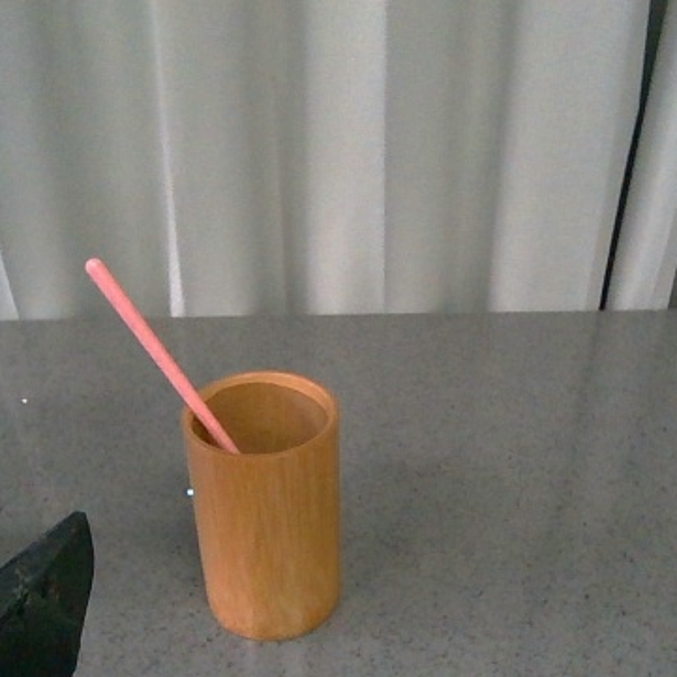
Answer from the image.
Operator: how far in front of the tool tip is the thin pink-red stick at (96, 269), along the approach
Options: 23.0 cm | 16.1 cm | 47.3 cm | 33.0 cm
Robot: 23.0 cm
Operator: Lateral shift needed to align the end effector with the thin pink-red stick at (96, 269)?
Options: right 11.0 cm | left 11.0 cm
Robot: left 11.0 cm
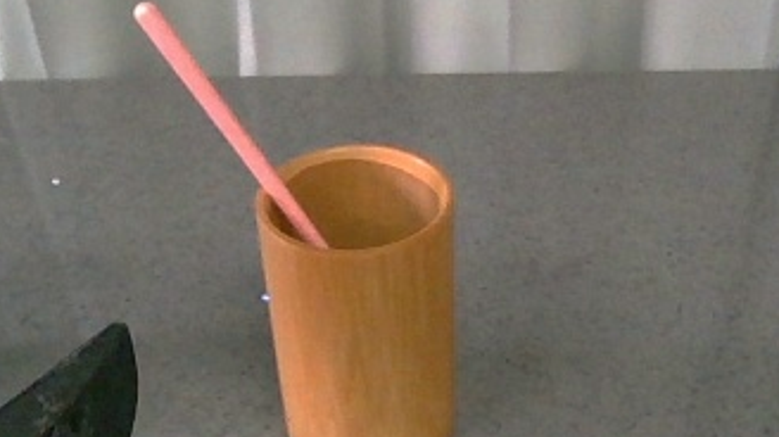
Operator: how far in front of the tool tip is the thin pink-red stick at (148, 15), along the approach
Options: 21.0 cm | 9.5 cm | 14.1 cm
Robot: 21.0 cm
Operator: Lateral shift needed to align the end effector with the thin pink-red stick at (148, 15)?
Options: right 10.1 cm | left 10.1 cm
Robot: left 10.1 cm
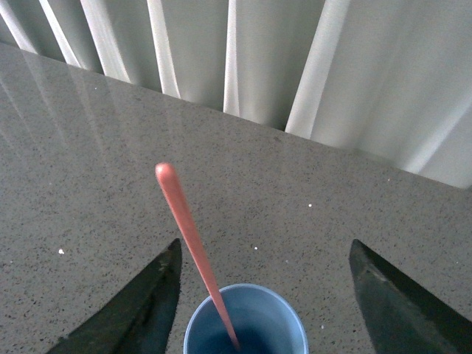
Operator: how far in front of the tool tip is the blue cup at (268, 324), along the approach
Options: 1.9 cm | 1.1 cm | 3.5 cm | 6.2 cm
Robot: 6.2 cm
Operator: Lateral shift needed to align the end effector with the blue cup at (268, 324)?
Robot: Right 1.6 cm.
